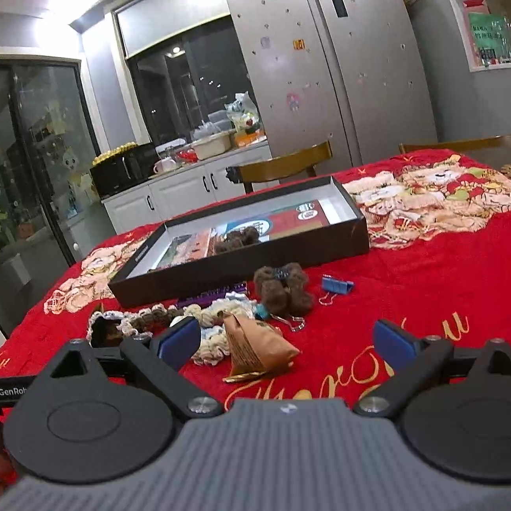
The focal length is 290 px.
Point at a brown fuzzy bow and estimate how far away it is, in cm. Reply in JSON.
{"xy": [283, 289], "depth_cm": 24.3}
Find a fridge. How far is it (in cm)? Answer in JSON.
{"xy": [332, 79], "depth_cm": 128.0}
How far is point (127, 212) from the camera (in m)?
1.95
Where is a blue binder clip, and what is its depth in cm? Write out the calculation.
Pixel: (336, 285)
Edges: (331, 304), (338, 280)
Size in the image = √((338 - 331)² + (304 - 280)²) = 25 px
Physical size ≈ 2.2 cm
Depth = focal length · physical size / size in the image = 290 · 2.2 / 25 = 25.5 cm
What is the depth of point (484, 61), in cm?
82.9
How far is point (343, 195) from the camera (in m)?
0.41
